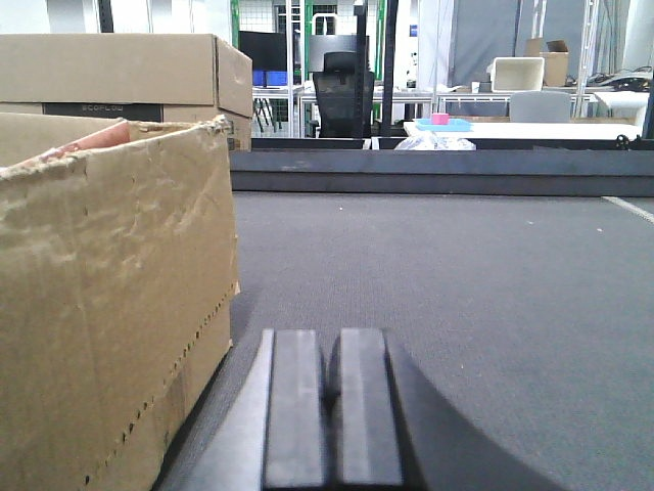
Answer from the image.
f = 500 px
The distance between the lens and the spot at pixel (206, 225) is 14 inches.
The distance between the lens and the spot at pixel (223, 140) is 14 inches.
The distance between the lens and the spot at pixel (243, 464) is 3 inches.
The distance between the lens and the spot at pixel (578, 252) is 26 inches.
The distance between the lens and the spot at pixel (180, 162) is 12 inches.
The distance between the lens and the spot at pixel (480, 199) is 37 inches.
